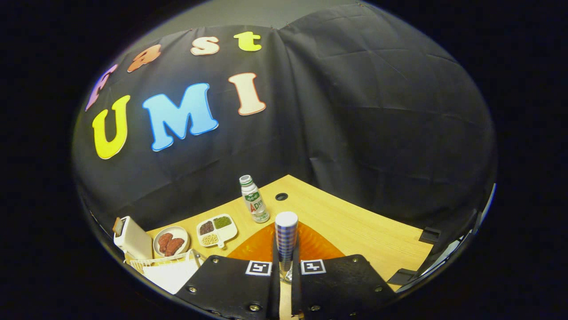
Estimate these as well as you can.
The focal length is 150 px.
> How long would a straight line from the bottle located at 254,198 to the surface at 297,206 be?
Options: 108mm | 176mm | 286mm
176mm
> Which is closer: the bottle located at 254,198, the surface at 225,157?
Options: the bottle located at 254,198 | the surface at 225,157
the bottle located at 254,198
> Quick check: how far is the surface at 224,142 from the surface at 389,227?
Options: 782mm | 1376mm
782mm
